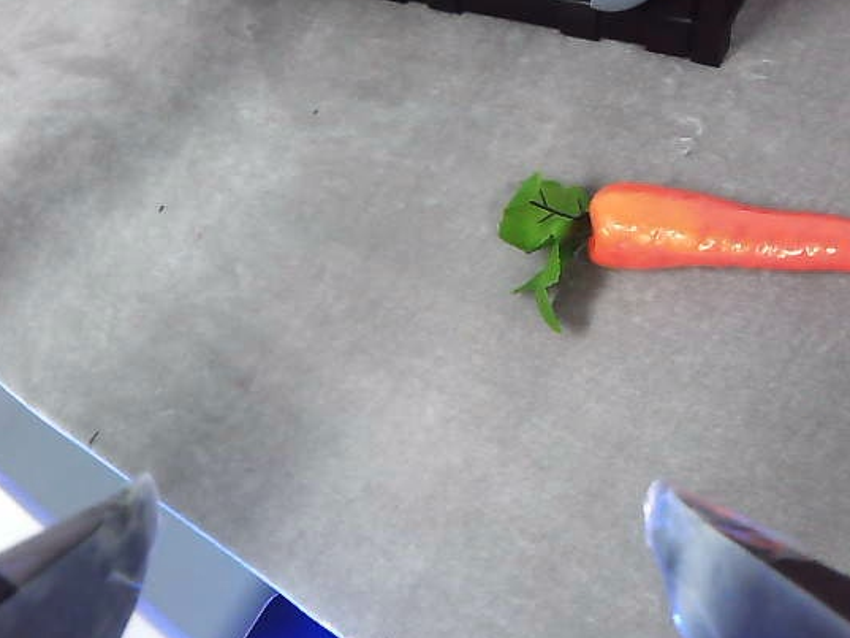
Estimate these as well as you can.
Prompt: Would the black rack located at (686, 21) be on the left or right hand side of a person facing the camera head-on? Format: JSON
Response: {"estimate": "left"}

Prompt: Is the gripper's horizontal pixel coordinate smaller or larger than the carrot located at (646, 227)'s, when x is measured from the left edge of the camera image? Format: JSON
Response: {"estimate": "smaller"}

Prompt: A crop window starts centred on the image; to bring it closer to the black rack located at (686, 21), should it slide right or left? Format: JSON
Response: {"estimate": "right"}

